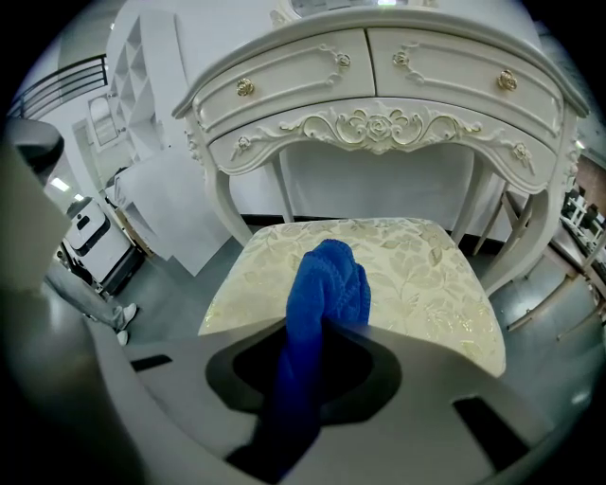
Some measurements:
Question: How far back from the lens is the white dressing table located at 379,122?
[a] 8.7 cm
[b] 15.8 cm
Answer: [b] 15.8 cm

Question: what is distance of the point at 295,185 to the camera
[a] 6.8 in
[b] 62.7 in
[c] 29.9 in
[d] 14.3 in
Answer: [c] 29.9 in

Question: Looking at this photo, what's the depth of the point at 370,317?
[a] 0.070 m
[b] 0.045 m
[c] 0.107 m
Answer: [c] 0.107 m

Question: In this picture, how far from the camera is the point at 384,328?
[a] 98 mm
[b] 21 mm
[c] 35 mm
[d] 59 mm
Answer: [a] 98 mm

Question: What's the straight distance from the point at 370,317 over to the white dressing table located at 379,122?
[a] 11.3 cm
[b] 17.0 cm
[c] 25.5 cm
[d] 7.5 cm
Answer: [c] 25.5 cm

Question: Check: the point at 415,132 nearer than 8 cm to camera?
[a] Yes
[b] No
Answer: [b] No

